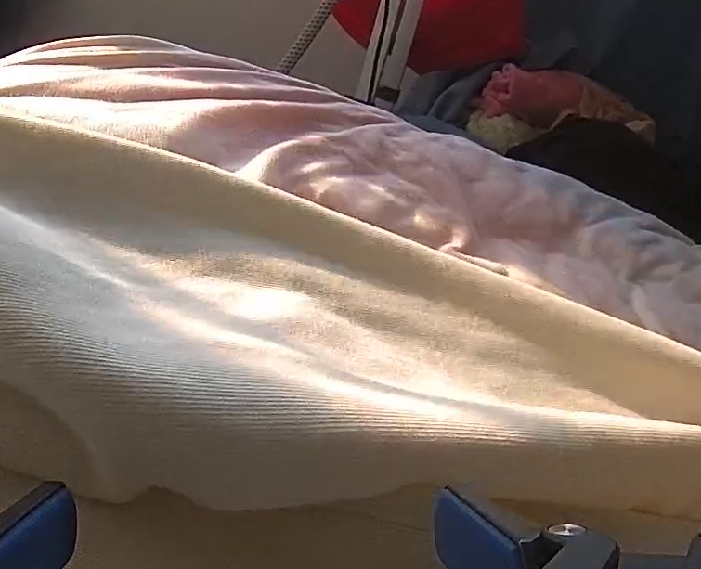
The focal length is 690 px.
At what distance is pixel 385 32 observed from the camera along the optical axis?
104.4 centimetres

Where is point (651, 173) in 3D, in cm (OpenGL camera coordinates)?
(50.7, 18.9, -107.3)

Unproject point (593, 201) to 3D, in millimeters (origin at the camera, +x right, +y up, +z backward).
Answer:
(218, 74, -588)

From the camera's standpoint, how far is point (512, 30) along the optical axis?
124.8cm

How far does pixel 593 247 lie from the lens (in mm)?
522

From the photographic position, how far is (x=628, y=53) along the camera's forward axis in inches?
56.20

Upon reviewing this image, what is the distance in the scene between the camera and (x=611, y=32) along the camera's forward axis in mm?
1384

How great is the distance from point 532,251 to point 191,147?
0.24 m

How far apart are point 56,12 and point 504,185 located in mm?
1508

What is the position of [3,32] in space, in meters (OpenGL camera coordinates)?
(-0.864, 0.662, -1.520)

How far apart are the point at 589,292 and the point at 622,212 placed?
20.2 cm

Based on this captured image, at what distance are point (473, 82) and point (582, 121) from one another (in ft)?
0.93

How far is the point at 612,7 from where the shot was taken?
1.36 metres

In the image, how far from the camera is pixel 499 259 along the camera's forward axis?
1.474ft

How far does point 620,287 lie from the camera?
1.573 ft

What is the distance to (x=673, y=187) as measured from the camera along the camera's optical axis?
1.08 metres
